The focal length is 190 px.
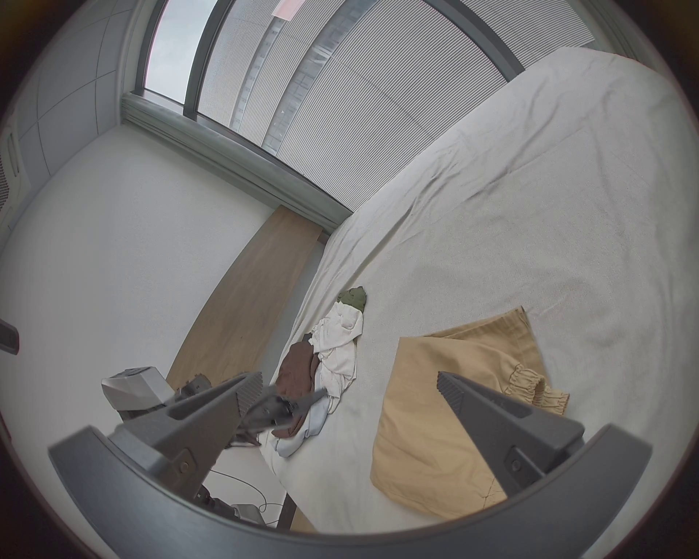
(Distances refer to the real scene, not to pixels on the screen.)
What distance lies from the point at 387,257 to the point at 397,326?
25.0 cm

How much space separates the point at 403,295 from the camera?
42.3cm

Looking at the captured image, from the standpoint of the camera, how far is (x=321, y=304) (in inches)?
32.67

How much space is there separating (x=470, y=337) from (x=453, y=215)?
30.1 centimetres

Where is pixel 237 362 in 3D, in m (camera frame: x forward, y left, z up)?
(0.822, 0.559, -0.415)

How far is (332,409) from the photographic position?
405mm

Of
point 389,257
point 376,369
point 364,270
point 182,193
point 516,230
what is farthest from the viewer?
point 182,193

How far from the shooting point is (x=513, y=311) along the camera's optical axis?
0.637 feet

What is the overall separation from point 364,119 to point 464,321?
1.18m

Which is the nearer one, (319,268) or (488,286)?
(488,286)

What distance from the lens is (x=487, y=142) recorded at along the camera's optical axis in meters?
0.41

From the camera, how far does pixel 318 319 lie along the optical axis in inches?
30.40

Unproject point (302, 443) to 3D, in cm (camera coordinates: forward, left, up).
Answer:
(40.9, 12.6, -44.5)

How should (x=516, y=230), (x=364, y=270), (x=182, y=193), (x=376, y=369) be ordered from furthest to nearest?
(x=182, y=193), (x=364, y=270), (x=376, y=369), (x=516, y=230)

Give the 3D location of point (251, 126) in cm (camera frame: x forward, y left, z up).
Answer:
(102.0, 69.6, 109.4)

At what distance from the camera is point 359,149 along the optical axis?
3.392ft

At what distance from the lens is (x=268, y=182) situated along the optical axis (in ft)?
3.88

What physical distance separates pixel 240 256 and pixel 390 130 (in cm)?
116.3

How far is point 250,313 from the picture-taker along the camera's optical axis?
0.96 m

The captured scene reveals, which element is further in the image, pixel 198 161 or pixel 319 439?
pixel 198 161

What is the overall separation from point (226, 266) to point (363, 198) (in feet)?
3.33

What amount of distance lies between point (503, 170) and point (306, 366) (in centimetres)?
72.6

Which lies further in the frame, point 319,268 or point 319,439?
point 319,268
